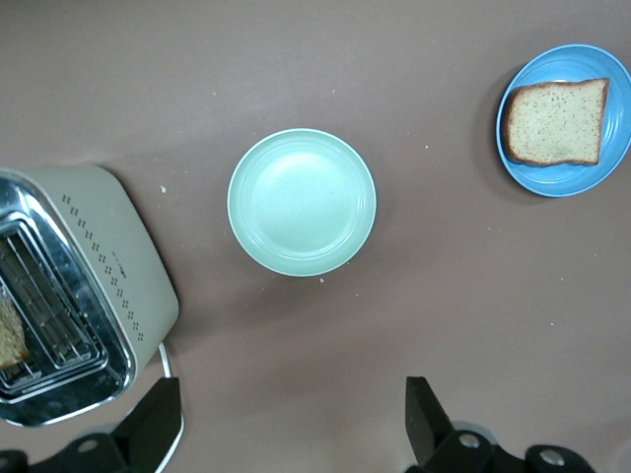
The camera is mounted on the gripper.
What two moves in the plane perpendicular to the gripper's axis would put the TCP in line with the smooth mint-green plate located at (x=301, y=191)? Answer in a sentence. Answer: The sideways and vertical offset from the gripper's axis to the smooth mint-green plate located at (x=301, y=191) is 0.6 inches left and 3.8 inches up.
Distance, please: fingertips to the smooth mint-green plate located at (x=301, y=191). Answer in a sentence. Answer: The smooth mint-green plate sits 15.1 inches from the gripper's fingertips.
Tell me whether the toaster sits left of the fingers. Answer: Yes.
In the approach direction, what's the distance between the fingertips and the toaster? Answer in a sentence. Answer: The along-axis distance from the fingertips to the toaster works out to 7.7 inches.
